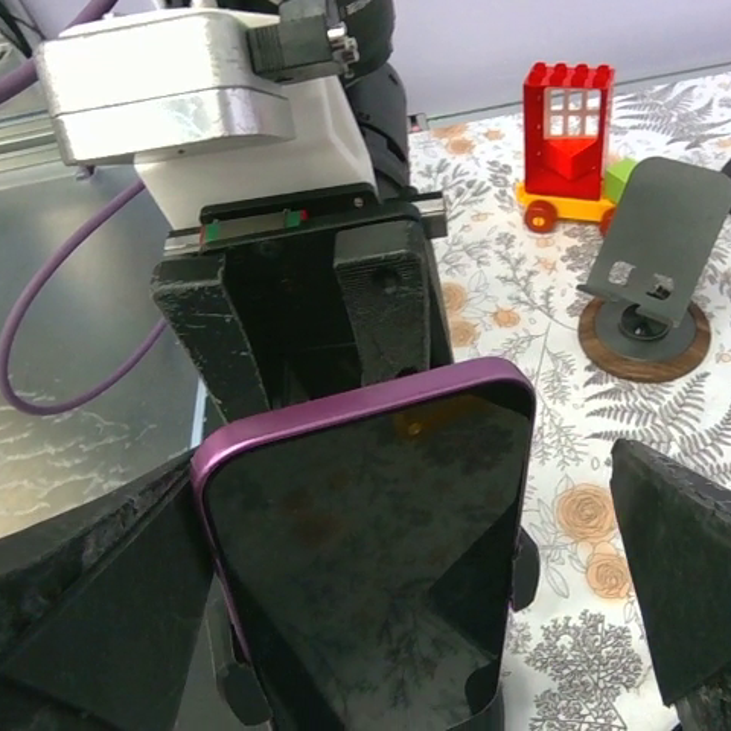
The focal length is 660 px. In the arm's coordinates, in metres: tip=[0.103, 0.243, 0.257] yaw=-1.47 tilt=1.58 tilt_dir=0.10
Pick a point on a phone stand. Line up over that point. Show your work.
Phone stand: at (667, 259)
Where the gripper would land: (498, 718)
Gap right in the image ≈ 0.131 m
Gap up in the image ≈ 0.243 m
Image right, in the arm's axes = (cos(yaw), sin(yaw)) = (cos(-1.47), sin(-1.47)) = (0.101, -0.995)
Image up, in the arm's axes = (-sin(yaw), cos(yaw)) = (0.995, 0.101)
Move = gap right · image right + gap up · image up = 0.131 · (0.101, -0.995) + 0.243 · (0.995, 0.101) = (0.255, -0.106) m
Goal = tip + move = (0.103, 0.243) + (0.255, -0.106) = (0.358, 0.137) m
Length of the move = √(0.255² + (-0.106)²) = 0.276 m
Lined up before the move (within 0.02 m)? 0.276 ≥ 0.02, so no
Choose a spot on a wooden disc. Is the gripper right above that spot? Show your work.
Wooden disc: at (644, 372)
Where the gripper would land: (498, 718)
Gap right in the image ≈ 0.117 m
Gap up in the image ≈ 0.214 m
Image right, in the arm's axes = (cos(yaw), sin(yaw)) = (cos(-1.47), sin(-1.47)) = (0.101, -0.995)
Image up, in the arm's axes = (-sin(yaw), cos(yaw)) = (0.995, 0.101)
Move = gap right · image right + gap up · image up = 0.117 · (0.101, -0.995) + 0.214 · (0.995, 0.101) = (0.225, -0.095) m
Goal = tip + move = (0.103, 0.243) + (0.225, -0.095) = (0.328, 0.148) m
Length of the move = √(0.225² + (-0.095)²) = 0.244 m
Lined up (within 0.02 m)? 0.244 ≥ 0.02, so no
